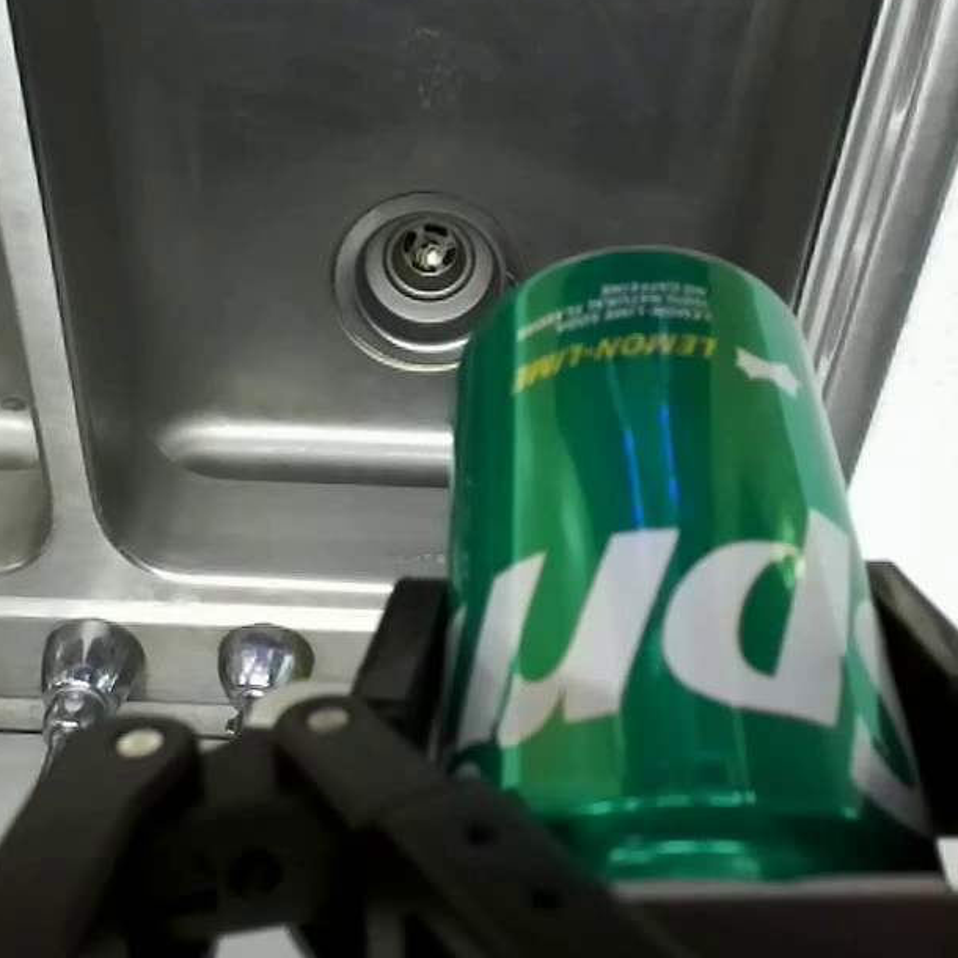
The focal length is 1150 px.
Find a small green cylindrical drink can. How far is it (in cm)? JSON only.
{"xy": [672, 704], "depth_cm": 12.3}
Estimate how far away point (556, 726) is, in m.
0.127
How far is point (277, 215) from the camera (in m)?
0.659
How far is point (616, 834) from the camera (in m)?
0.117
